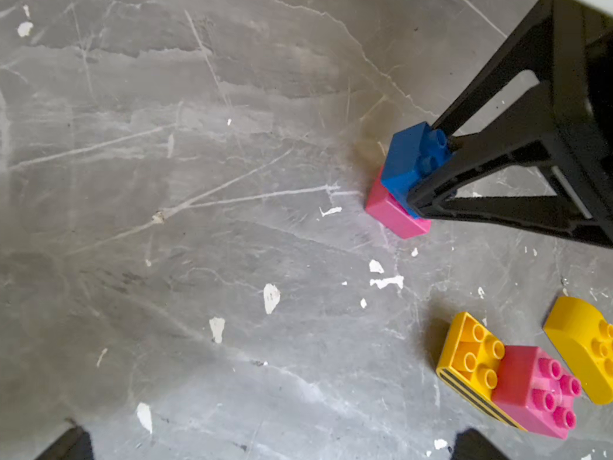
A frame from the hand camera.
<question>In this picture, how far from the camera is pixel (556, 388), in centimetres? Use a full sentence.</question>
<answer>Relative to the camera, pixel (556, 388) sits at a depth of 21.4 cm.</answer>
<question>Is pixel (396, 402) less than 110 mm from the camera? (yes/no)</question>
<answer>No.</answer>
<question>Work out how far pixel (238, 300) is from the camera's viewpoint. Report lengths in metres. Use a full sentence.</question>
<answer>In camera coordinates, pixel (238, 300) has a depth of 0.179 m.</answer>
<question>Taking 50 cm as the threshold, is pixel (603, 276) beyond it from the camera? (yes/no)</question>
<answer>No.</answer>
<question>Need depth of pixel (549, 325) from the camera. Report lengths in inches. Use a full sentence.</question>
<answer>Relative to the camera, pixel (549, 325) sits at a depth of 11.0 in.</answer>
